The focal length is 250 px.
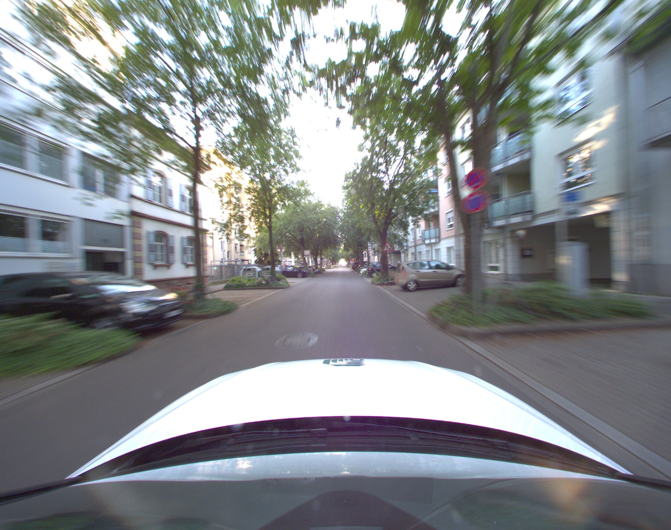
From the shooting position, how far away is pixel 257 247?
4232 centimetres

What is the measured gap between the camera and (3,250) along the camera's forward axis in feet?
27.0

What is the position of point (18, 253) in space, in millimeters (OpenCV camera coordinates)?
(-10987, -345, 8570)

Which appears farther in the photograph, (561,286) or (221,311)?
(221,311)

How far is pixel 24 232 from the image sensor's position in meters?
10.3

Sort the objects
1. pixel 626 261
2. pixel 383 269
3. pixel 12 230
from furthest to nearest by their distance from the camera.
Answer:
pixel 383 269 > pixel 12 230 > pixel 626 261

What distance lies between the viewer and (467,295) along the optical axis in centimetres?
590

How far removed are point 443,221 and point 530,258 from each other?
9584 millimetres

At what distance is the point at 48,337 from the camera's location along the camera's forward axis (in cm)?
438

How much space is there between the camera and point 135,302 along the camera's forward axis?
595cm

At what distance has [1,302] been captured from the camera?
573cm

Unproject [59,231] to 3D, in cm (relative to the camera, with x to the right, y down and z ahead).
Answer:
(-1159, -129, 1036)

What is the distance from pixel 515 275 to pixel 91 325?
16.7 meters

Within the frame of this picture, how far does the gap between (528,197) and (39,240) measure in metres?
19.9

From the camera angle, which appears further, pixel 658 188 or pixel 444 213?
pixel 444 213

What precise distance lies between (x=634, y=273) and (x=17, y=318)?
15.7 meters

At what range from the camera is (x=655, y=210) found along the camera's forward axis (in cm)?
717

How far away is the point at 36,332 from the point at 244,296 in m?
9.67

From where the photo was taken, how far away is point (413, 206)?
17.9m

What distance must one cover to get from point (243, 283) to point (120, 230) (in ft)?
25.0

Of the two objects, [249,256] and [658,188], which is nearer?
[658,188]

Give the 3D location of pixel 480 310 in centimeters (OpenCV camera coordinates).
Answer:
(301, 100, 541)

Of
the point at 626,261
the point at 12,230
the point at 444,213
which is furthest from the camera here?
the point at 444,213
